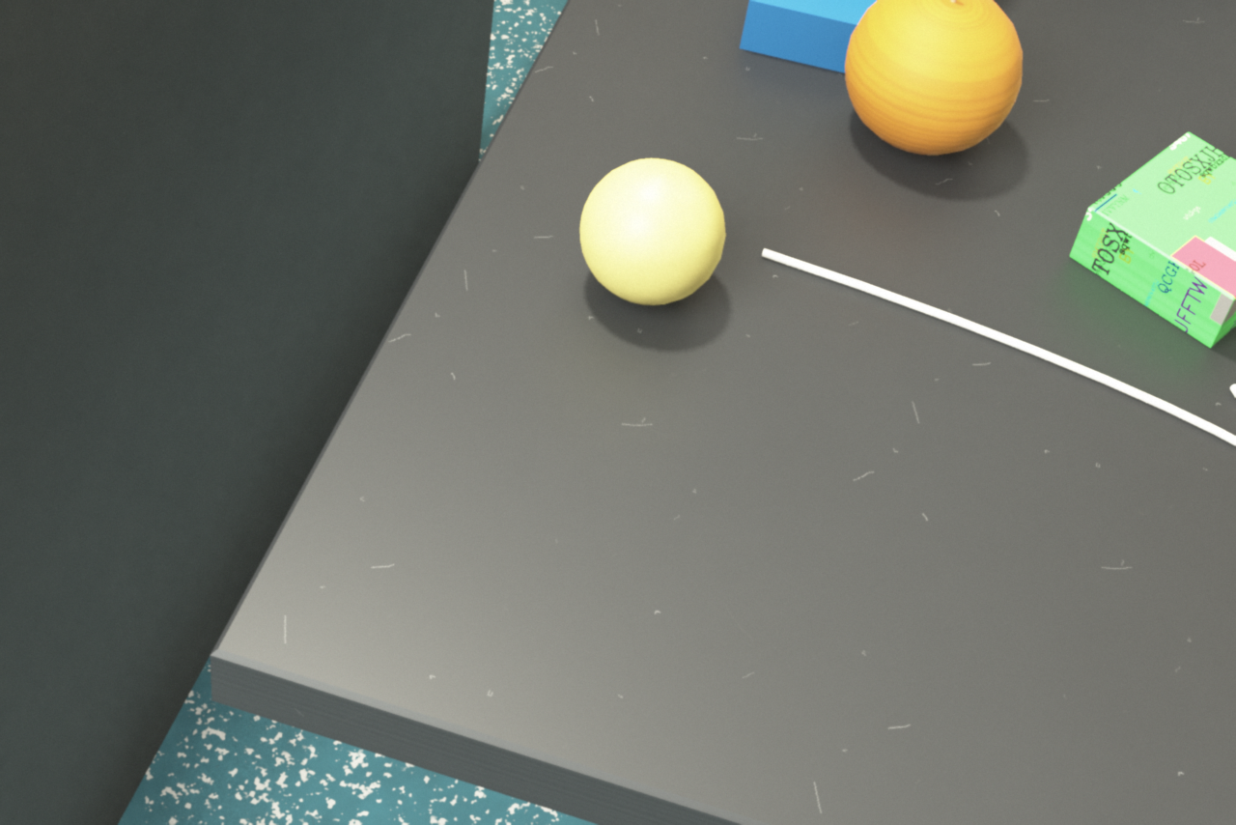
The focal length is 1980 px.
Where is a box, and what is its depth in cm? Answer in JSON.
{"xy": [1171, 238], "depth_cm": 81.1}
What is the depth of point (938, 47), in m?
0.823
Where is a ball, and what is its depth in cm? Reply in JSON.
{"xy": [652, 232], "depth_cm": 74.5}
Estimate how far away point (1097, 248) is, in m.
0.826
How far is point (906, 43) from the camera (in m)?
0.826
